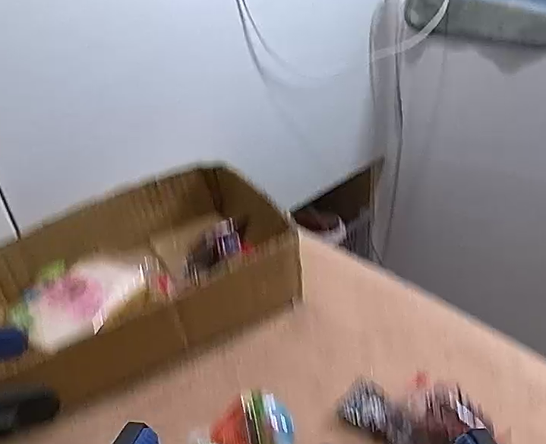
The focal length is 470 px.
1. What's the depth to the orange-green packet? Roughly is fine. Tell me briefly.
0.27 meters.
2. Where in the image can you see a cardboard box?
column 238, row 301
